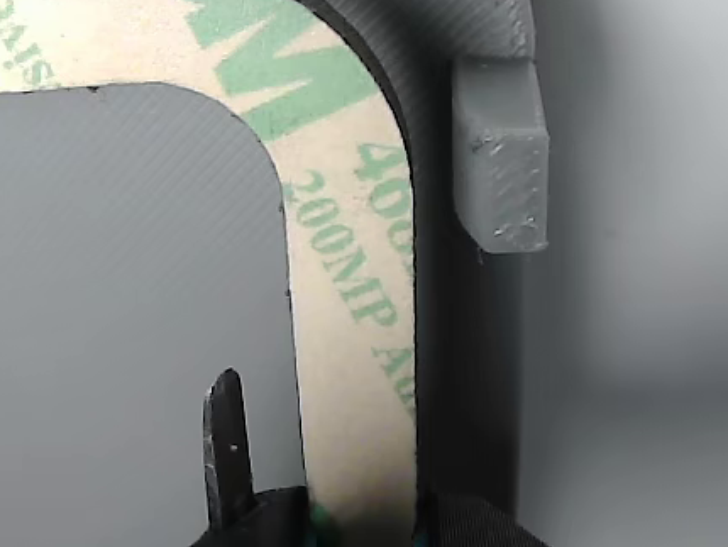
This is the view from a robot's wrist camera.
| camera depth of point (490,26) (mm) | 122 |
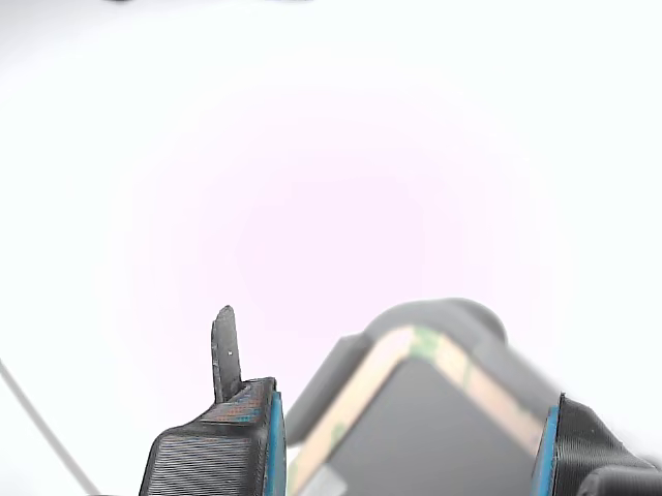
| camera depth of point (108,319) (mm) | 410 |
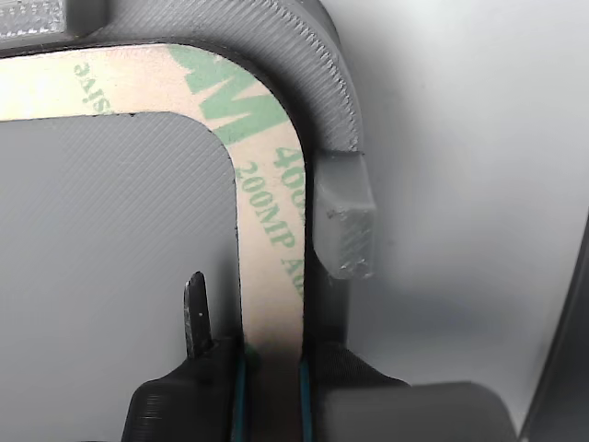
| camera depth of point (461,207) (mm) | 171 |
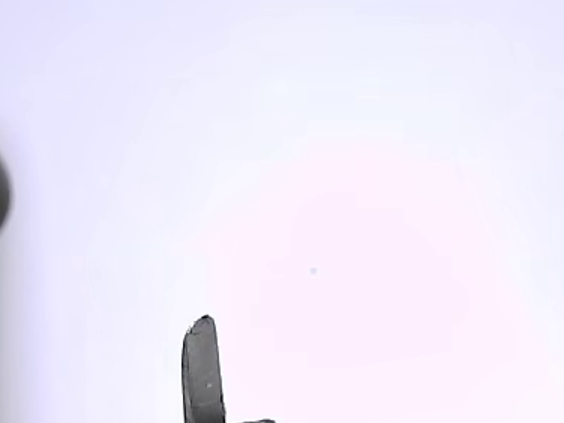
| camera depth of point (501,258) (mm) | 298 |
